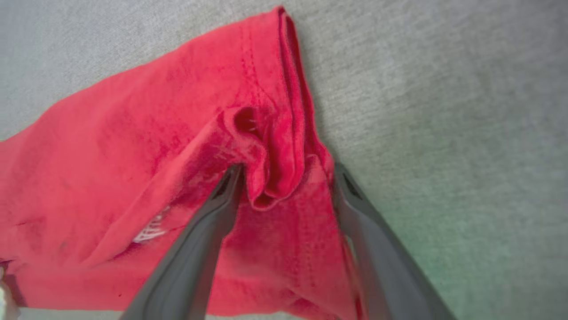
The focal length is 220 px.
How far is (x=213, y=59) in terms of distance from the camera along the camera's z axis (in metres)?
0.09

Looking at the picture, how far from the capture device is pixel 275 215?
0.312 ft

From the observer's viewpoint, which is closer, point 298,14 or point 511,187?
point 511,187

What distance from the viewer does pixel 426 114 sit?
0.257 feet

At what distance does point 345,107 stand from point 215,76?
0.06m

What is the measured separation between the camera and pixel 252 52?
0.09 meters

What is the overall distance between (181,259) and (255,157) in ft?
0.15

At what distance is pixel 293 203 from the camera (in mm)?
92

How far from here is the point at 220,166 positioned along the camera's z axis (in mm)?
100

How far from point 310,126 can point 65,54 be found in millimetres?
195

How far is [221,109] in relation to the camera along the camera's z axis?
0.09 metres

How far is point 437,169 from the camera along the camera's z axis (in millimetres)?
79

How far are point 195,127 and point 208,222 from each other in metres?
0.05

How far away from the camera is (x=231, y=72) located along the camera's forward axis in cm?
9.0

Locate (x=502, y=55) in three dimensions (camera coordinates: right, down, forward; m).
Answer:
(0.075, -0.035, 0.070)

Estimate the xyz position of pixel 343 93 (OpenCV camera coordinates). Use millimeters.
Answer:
(25, -26, 87)

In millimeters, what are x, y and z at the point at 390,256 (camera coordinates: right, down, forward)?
(32, 29, 63)

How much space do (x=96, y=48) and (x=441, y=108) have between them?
196 millimetres

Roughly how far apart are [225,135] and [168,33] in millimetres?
72
